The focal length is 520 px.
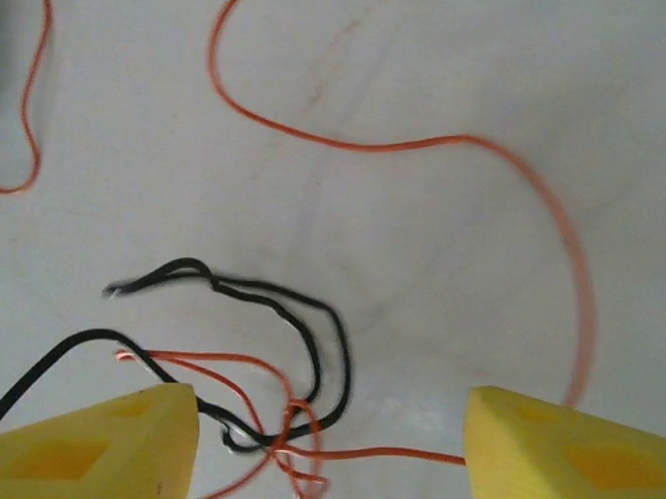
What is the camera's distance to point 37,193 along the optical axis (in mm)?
191

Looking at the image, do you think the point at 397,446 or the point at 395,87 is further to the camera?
the point at 397,446

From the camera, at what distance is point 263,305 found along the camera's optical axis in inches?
6.33

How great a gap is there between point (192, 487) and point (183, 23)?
0.520 ft

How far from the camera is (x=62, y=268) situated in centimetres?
19.4

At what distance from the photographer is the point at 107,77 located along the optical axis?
167mm

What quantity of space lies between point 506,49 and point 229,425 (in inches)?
5.51

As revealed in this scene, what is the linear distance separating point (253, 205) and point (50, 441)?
9.3cm

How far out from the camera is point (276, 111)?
0.477ft

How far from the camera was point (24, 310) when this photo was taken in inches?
8.20

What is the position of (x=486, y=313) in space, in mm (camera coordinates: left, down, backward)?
(-39, 16, -134)

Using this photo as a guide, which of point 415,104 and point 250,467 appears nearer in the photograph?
point 415,104

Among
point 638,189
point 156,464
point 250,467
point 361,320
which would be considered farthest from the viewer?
point 250,467

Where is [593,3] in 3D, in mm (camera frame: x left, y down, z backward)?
(-57, -53, -110)

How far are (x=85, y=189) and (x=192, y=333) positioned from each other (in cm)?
6.4

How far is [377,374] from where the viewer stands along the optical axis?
0.15 metres

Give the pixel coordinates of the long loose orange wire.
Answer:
[432, 144]

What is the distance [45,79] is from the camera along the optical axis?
7.02 inches
